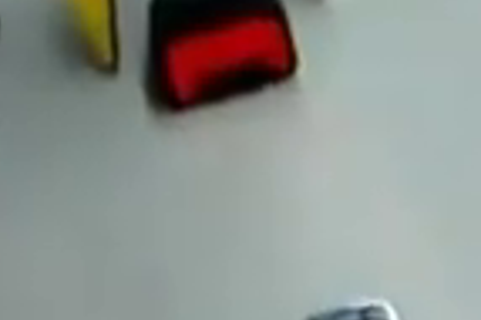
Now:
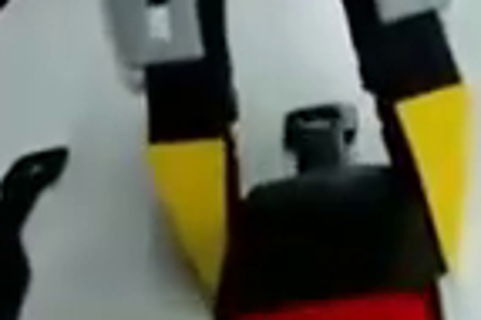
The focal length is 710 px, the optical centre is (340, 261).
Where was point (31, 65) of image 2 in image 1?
out of view
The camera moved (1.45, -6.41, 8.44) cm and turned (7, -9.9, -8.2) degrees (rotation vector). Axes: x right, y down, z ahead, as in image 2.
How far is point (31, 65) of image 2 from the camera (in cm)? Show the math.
Match in image 1: out of view, so can't triangulate
Depth by eye ≈ 41.6 cm
